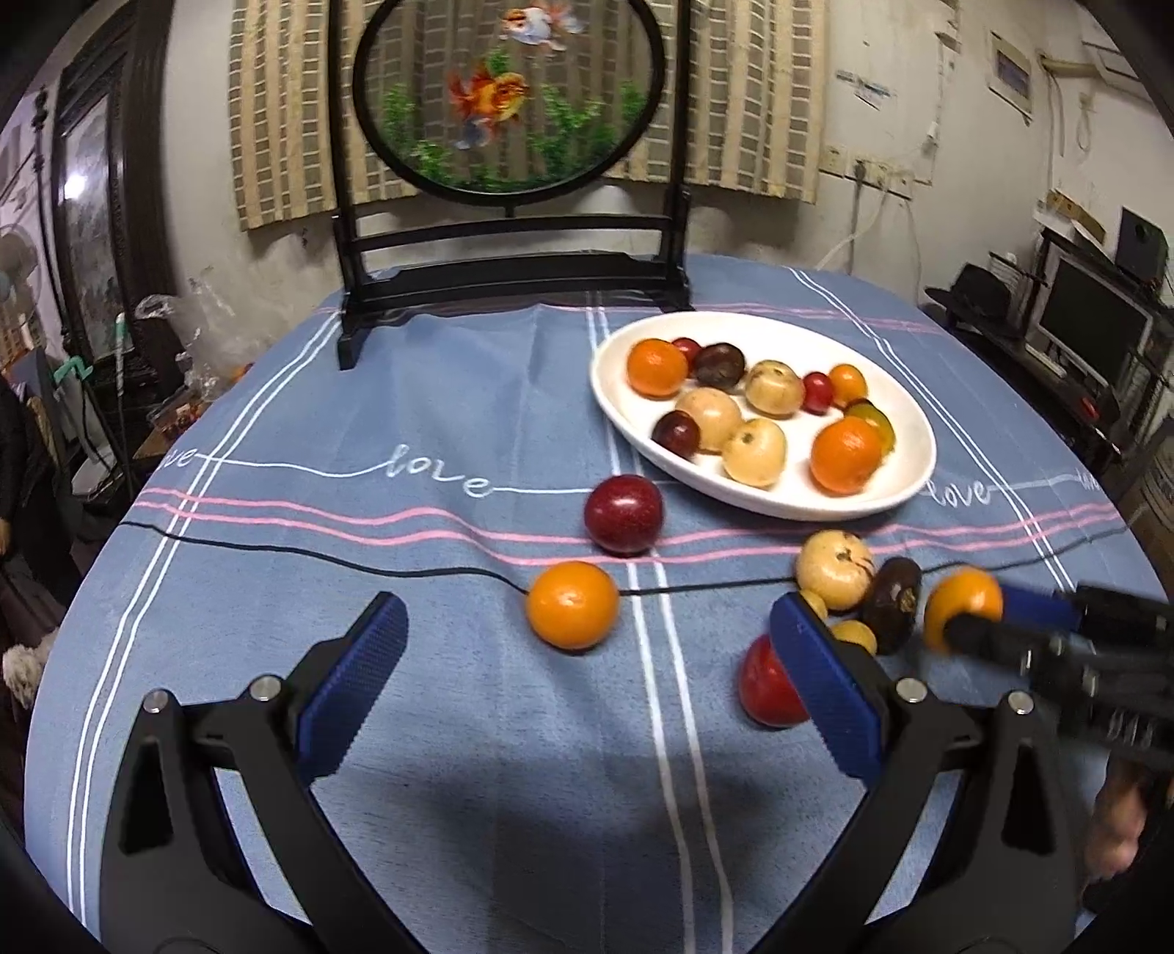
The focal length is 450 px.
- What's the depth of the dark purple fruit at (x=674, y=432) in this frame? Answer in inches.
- about 9.7in
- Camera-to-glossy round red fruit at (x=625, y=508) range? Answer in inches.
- about 8.2in
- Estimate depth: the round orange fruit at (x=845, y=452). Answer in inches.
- about 8.8in
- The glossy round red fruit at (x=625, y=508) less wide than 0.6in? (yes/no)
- no
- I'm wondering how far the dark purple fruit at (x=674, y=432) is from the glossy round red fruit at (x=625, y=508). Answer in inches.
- about 2.4in
